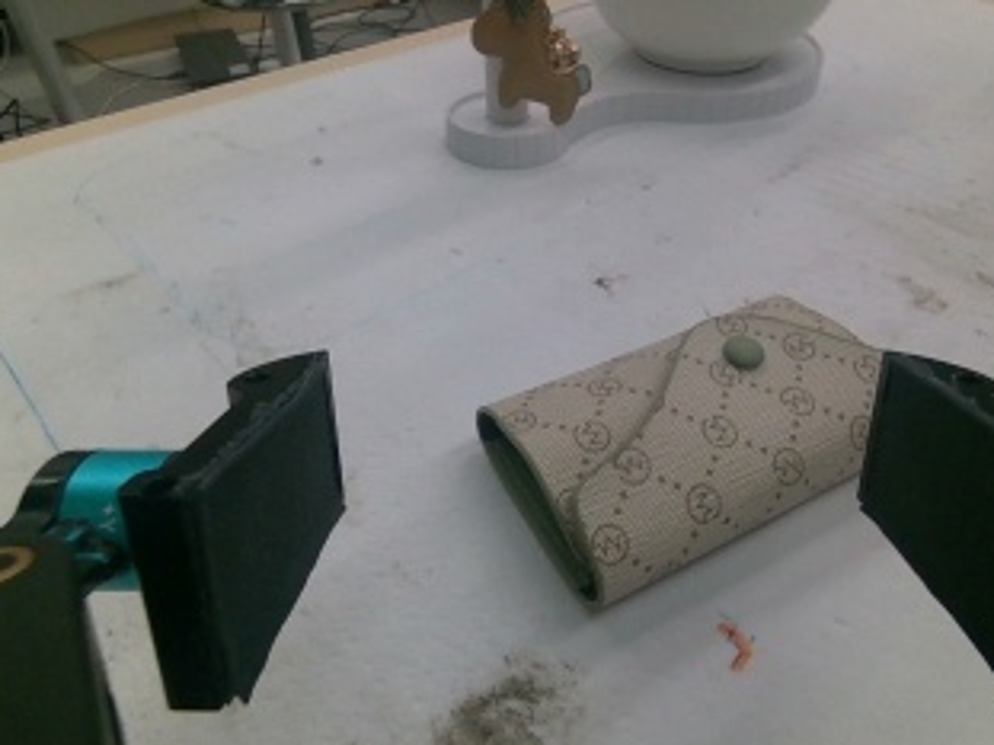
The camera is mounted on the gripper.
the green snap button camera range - 0.178 m
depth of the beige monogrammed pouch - 0.158 m
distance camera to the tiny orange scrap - 0.158 m
